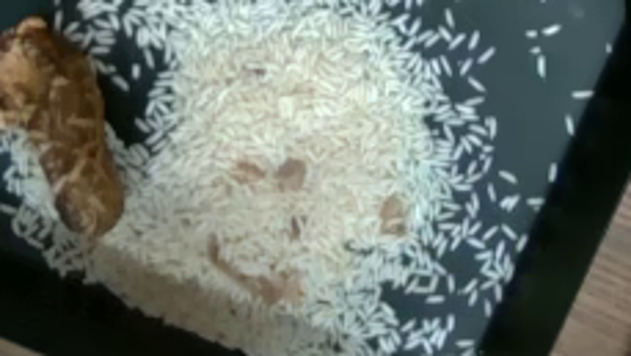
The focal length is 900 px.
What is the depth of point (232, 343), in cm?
30.1
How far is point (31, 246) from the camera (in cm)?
29.7
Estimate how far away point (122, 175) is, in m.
0.293
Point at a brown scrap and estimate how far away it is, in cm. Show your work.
Location: (34, 67)
Opposite edges: (2, 33), (123, 214)
Size in pixels = sqrt((123 - 2)**2 + (214 - 33)**2) = 218 px
Physical size ~ 6.6 cm
Depth = focal length * physical size / size in pixels = 900 * 6.6 / 218 = 27.2 cm
